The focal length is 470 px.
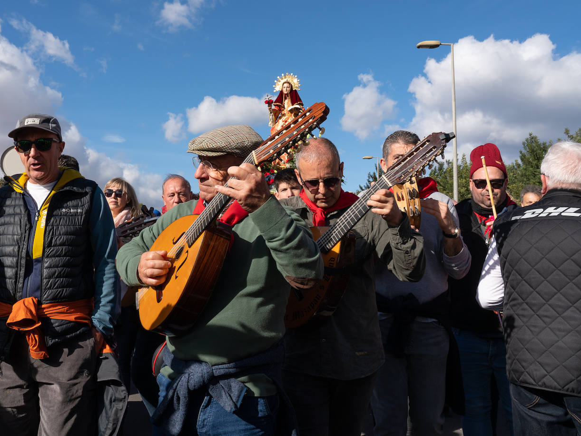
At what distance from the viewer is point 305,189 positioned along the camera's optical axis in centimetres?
308

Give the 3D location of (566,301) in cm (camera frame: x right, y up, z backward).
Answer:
(139, -42, -240)

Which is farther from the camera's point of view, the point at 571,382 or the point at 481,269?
the point at 481,269

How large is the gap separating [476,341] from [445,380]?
0.50m

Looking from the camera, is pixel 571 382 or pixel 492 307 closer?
pixel 571 382

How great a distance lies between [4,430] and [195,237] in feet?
6.06

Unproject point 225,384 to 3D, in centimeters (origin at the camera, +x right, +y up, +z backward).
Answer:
(-26, -67, -190)

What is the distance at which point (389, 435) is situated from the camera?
312cm

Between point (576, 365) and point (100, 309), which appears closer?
point (576, 365)

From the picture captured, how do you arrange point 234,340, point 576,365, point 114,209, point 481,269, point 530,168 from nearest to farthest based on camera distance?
point 234,340 → point 576,365 → point 481,269 → point 114,209 → point 530,168

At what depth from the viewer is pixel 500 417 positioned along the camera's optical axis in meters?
4.22

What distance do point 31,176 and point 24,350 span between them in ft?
3.45

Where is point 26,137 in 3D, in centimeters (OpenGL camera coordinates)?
(-164, 50, -288)

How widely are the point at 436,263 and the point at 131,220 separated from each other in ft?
9.25

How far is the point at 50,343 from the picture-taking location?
2.65 metres

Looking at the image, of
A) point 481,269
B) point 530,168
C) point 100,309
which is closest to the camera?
point 100,309

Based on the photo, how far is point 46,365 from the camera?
8.86 feet

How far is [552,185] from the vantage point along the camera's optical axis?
273cm

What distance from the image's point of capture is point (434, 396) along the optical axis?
3175 mm

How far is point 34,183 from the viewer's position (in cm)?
295

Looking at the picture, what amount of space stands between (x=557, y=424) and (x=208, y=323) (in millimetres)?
1922

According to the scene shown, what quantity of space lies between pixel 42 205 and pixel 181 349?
1.48 metres

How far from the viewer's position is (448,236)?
3.09 m
